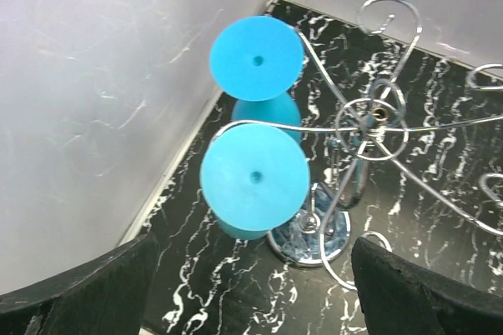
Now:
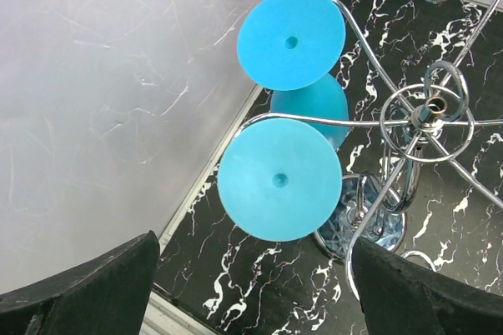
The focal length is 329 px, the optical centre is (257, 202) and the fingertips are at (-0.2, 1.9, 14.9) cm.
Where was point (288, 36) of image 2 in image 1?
[255, 56]
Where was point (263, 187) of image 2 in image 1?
[241, 183]
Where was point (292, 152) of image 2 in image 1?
[266, 153]
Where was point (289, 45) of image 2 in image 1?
[256, 63]
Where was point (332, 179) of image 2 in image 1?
[300, 177]
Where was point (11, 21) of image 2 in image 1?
out of view
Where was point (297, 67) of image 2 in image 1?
[264, 82]
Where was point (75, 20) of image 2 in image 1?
[41, 30]
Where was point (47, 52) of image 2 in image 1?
[11, 60]
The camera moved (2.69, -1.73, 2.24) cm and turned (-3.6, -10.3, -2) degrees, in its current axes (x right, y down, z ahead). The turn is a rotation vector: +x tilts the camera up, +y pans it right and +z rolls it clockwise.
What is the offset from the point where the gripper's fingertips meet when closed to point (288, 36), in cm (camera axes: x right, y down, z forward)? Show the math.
Same point in image 1: (255, 56)
Lens distortion: small
Without the rotation = (255, 56) rotated by (3.6, 10.3, 2) degrees = (321, 29)
Parallax in x = 321 − 288 = 33 px
Pixels from centre = 321 − 257 = 64 px
Depth = (focal length × move right − pixels from centre × move ahead) ÷ parallax = (329 × 2.69 − 64 × 2.24) ÷ 33 = (885.01 − 143.36) ÷ 33 = 741.65 ÷ 33 = 22.5 cm
Right of the camera = (x − centre x) × depth ÷ focal length = (288 − 257) × 22.5 ÷ 329 = 2.1 cm
Down from the camera = (y − centre y) × depth ÷ focal length = (36 − 202) × 22.5 ÷ 329 = -11.4 cm
From the fingertips = (right, down, depth) − fingertips = (2.1, -11.4, 22.5) − (-0.2, 1.9, 14.9) = (2.3, -13.3, 7.6) cm
Would the fingertips close on that exact spot? no
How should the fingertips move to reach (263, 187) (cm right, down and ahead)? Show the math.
Same point in image 1: (241, 183)
Lens distortion: small
Without the rotation = (241, 183) rotated by (3.6, 10.3, 2) degrees = (302, 162)
Parallax in x = 302 − 263 = 39 px
Pixels from centre = 302 − 257 = 45 px
Depth = (focal length × move right − pixels from centre × move ahead) ÷ parallax = (329 × 2.69 − 45 × 2.24) ÷ 39 = (885.01 − 100.8) ÷ 39 = 784.21 ÷ 39 = 20.1 cm
Right of the camera = (x − centre x) × depth ÷ focal length = (263 − 257) × 20.1 ÷ 329 = 0.4 cm
Down from the camera = (y − centre y) × depth ÷ focal length = (187 − 202) × 20.1 ÷ 329 = -0.9 cm
From the fingertips = (right, down, depth) − fingertips = (0.4, -0.9, 20.1) − (-0.2, 1.9, 14.9) = (0.6, -2.8, 5.2) cm
Would the fingertips close on that exact spot? no
